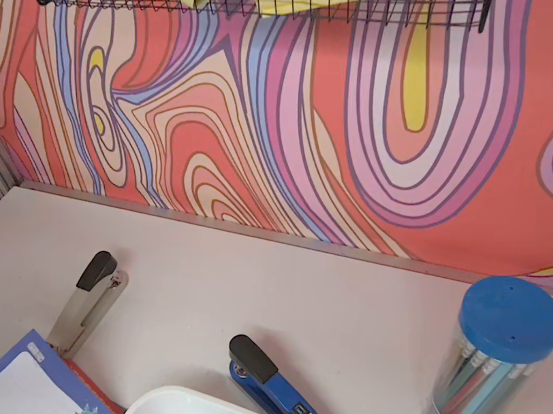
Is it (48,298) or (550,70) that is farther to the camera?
(48,298)

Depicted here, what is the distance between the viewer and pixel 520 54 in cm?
51.1

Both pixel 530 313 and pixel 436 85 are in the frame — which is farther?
pixel 436 85

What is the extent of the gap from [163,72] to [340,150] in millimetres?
266

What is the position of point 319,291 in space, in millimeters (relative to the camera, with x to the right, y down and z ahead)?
(56, 116, 644)

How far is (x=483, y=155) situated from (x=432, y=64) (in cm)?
12.1

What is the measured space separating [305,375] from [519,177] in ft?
1.103

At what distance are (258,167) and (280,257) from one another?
5.14 inches

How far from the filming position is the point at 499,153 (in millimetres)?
575

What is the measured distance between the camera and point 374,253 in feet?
2.316

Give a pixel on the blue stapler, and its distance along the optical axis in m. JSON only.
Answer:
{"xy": [280, 391], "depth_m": 0.489}

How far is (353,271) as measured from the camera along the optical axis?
668mm

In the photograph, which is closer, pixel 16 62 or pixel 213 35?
pixel 213 35

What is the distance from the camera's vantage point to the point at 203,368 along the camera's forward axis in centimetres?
56.3

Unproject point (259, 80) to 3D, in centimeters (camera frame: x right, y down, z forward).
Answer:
(-2.7, -14.7, 62.8)

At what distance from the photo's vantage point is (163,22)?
2.048 feet

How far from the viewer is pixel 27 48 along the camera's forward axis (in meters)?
0.713

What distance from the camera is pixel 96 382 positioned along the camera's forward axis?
0.555 meters
